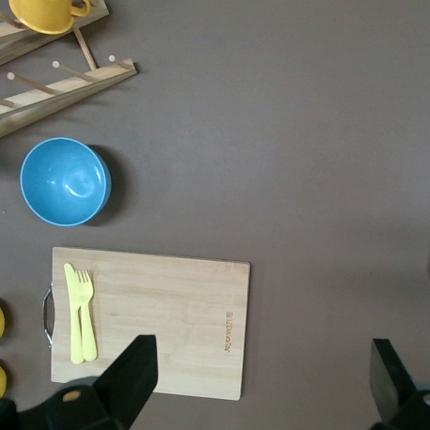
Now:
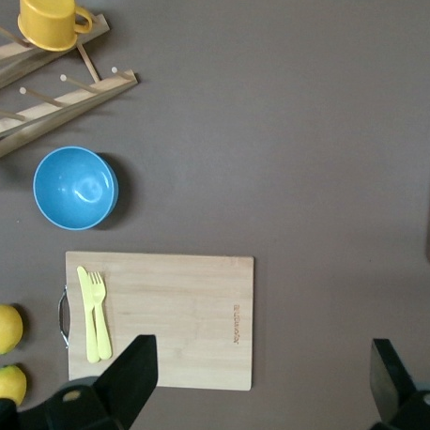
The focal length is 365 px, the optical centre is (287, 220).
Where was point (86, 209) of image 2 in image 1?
[76, 204]
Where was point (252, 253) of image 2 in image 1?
[248, 258]
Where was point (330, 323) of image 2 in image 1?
[326, 335]
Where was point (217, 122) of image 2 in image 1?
[218, 120]
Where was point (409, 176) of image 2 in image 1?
[417, 187]
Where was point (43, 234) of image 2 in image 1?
[30, 227]
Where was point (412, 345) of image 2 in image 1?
[409, 362]
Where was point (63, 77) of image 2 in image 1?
[55, 64]
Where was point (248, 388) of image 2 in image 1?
[237, 397]
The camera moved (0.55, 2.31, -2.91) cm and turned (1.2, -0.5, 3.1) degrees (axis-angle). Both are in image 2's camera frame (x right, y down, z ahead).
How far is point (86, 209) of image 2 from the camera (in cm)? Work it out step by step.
In image 1: (76, 204)
Lens distortion: small
Corrected for the turn = (76, 204) rotated by (-1.2, 0.5, -3.1) degrees = (80, 223)
Shift in y = 223 − 209 = 14 px
Pixels from centre = 223 − 220 = 3 px
Depth = (focal length × move down − pixels from centre × move ahead) / shift = (365 × 2.31 − 3 × (-2.91)) / 14 = (843.15 − (-8.73)) / 14 = 851.88 / 14 = 60.8 cm
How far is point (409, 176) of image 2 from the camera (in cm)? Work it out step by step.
In image 1: (417, 187)
Lens distortion: small
Corrected for the turn = (417, 187) rotated by (-1.2, 0.5, -3.1) degrees = (419, 188)
Shift in y = 188 − 176 = 12 px
Pixels from centre = 188 − 220 = -32 px
Depth = (focal length × move down − pixels from centre × move ahead) / shift = (365 × 2.31 − (-32) × (-2.91)) / 12 = (843.15 − 93.12) / 12 = 750.03 / 12 = 62.5 cm
